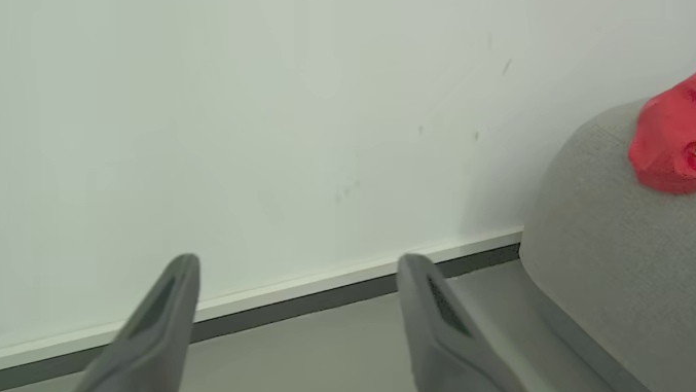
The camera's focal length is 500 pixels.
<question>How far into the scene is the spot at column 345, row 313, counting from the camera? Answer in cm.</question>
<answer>I'd estimate 75.9 cm.</answer>
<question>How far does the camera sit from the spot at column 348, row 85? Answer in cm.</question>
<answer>It's 61.8 cm away.</answer>
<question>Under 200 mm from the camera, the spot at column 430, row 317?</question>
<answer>yes</answer>
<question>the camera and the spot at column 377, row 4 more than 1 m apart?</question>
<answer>no</answer>
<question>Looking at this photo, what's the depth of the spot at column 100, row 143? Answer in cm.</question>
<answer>The camera is 52.9 cm from the spot at column 100, row 143.</answer>
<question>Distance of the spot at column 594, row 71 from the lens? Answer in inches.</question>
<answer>It's roughly 29.9 in from the lens.</answer>
